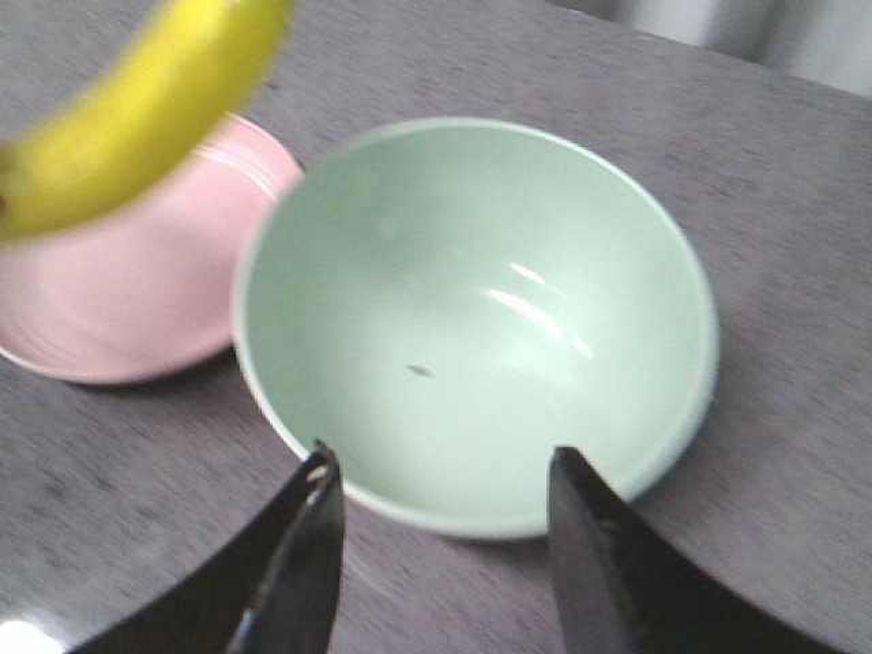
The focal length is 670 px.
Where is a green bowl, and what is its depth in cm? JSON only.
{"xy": [468, 299], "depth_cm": 37.2}
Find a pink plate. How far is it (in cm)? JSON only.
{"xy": [116, 300], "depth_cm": 38.3}
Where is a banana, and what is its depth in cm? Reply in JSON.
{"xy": [200, 53], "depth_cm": 22.2}
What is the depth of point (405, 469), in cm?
30.9
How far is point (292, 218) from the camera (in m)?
0.312
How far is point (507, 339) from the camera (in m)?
0.362
